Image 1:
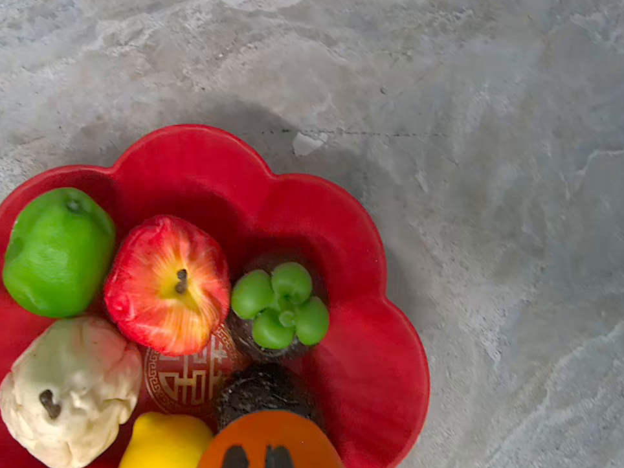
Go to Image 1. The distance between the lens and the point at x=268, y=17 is 296 millimetres.
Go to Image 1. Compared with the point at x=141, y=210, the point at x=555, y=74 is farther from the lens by 108 millimetres.
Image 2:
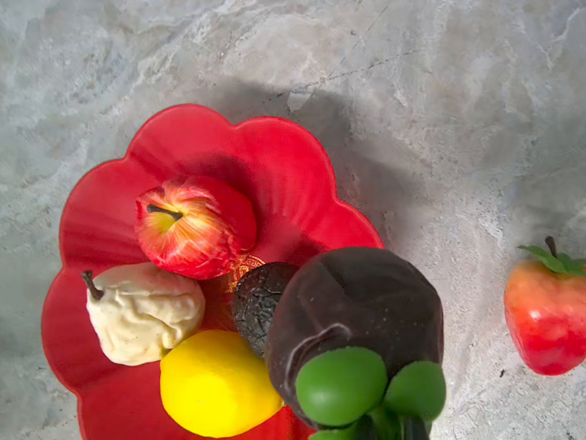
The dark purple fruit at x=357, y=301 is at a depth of 101 millimetres.
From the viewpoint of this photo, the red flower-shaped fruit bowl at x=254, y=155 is 269 millimetres away.
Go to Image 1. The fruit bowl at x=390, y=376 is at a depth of 260 millimetres.
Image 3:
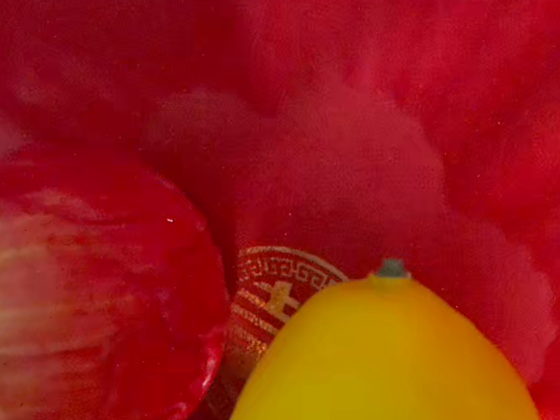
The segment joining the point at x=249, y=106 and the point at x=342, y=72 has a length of 24 millimetres.
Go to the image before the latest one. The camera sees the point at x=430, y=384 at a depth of 89 millimetres.
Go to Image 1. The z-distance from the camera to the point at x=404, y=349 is 252 millimetres.
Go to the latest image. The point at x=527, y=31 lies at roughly 92 millimetres from the camera.
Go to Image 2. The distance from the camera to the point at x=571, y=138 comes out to 208 millimetres.
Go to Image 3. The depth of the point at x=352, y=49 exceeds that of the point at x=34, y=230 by 23 millimetres.
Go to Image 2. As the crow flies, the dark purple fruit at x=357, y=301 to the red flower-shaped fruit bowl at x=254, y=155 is 185 millimetres.
